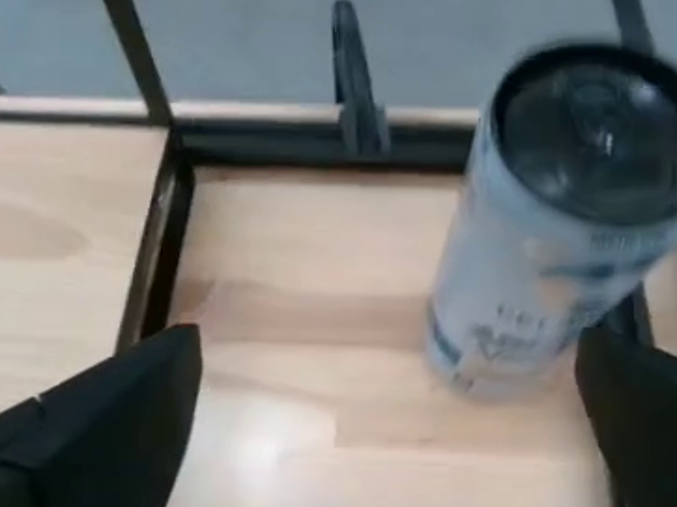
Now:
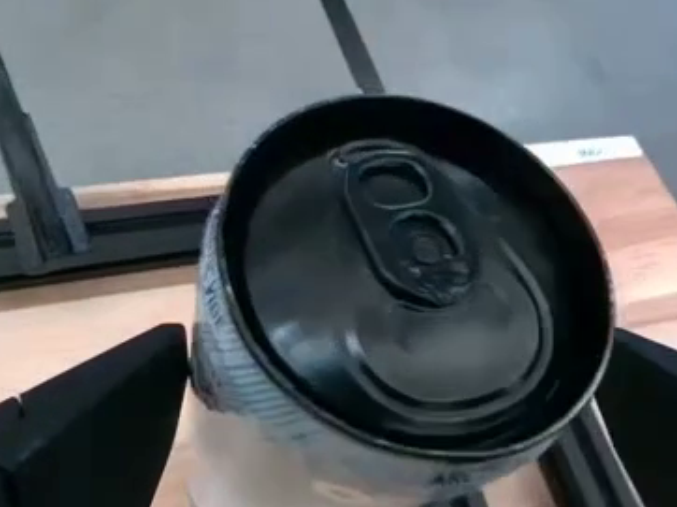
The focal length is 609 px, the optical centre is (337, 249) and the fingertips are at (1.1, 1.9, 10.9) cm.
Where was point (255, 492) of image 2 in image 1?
[484, 278]
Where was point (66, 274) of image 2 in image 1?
[372, 167]
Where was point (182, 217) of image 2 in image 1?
[452, 138]
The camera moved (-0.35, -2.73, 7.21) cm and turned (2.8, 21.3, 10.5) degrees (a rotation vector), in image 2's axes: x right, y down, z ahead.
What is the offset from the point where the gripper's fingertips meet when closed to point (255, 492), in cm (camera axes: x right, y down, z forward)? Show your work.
Same point in image 1: (484, 278)
Lens distortion: small
Without the rotation = (484, 278) rotated by (-2.8, -21.3, -10.5) degrees = (261, 301)
Parallax in y = 301 - 492 = -191 px
Pixels from centre = 301 - 249 = 52 px
Depth = (focal length * move down - pixels from centre * move ahead) / parallax = (609 * (-2.73) - 52 * 7.21) / (-191) = (-1662.57 - 374.92) / (-191) = -2037.49 / (-191) = 10.7 cm
Right of the camera = (x - centre x) * depth / focal length = (255 - 337) * 10.7 / 609 = -1.4 cm
Down from the camera = (y - centre y) * depth / focal length = (492 - 249) * 10.7 / 609 = 4.3 cm
From the fingertips = (right, down, depth) - fingertips = (-1.4, 4.3, 10.7) - (1.1, 1.9, 10.9) = (-2.5, 2.4, -0.2) cm
Would closing now pinch that exact spot? no
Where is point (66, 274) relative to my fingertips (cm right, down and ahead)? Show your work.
Same point in image 1: (372, 167)
Lens distortion: small
Without the rotation = (372, 167) rotated by (-2.8, -21.3, -10.5) degrees = (127, 210)
Parallax in y = 210 - 274 = -64 px
Pixels from centre = 210 - 249 = -39 px
Depth = (focal length * move down - pixels from centre * move ahead) / parallax = (609 * (-2.73) - (-39) * 7.21) / (-64) = (-1662.57 - (-281.19)) / (-64) = -1381.38 / (-64) = 21.6 cm
Right of the camera = (x - centre x) * depth / focal length = (66 - 337) * 21.6 / 609 = -9.6 cm
Down from the camera = (y - centre y) * depth / focal length = (274 - 249) * 21.6 / 609 = 0.9 cm
From the fingertips = (right, down, depth) - fingertips = (-9.6, 0.9, 21.6) - (1.1, 1.9, 10.9) = (-10.7, -1.0, 10.7) cm
Would closing now pinch that exact spot? no
